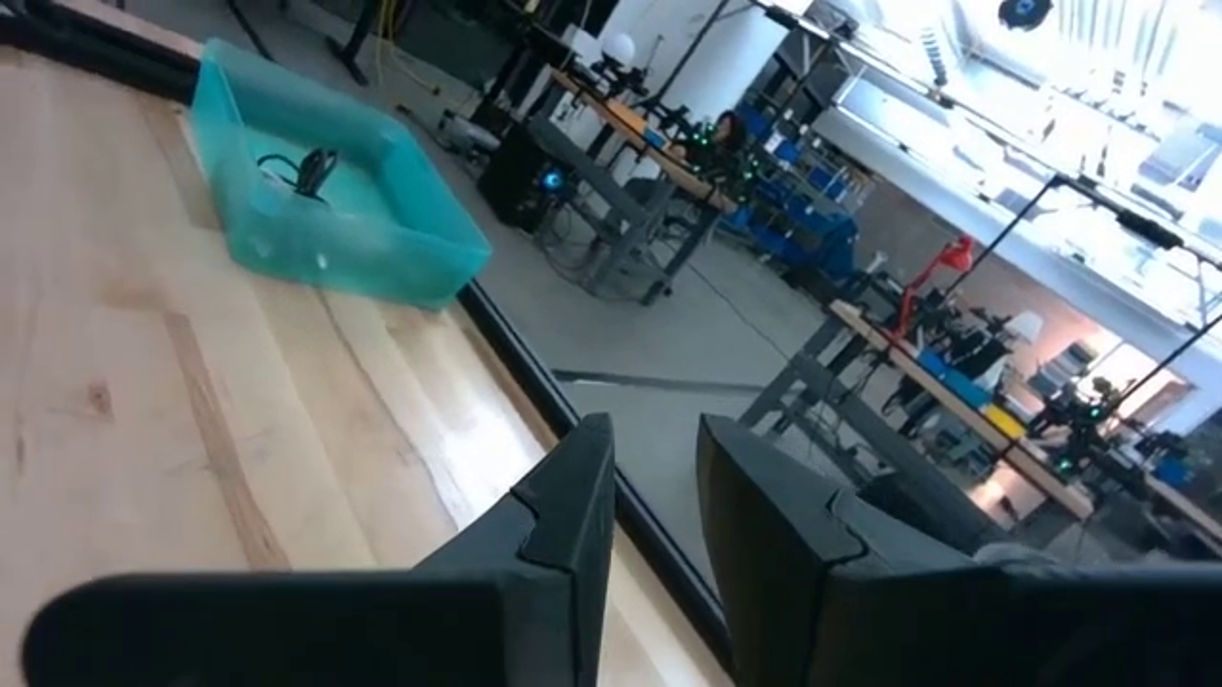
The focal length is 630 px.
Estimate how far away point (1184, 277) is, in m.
3.650
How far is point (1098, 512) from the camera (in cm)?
241.6
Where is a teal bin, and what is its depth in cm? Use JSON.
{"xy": [384, 241], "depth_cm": 44.4}
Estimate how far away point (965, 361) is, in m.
2.734
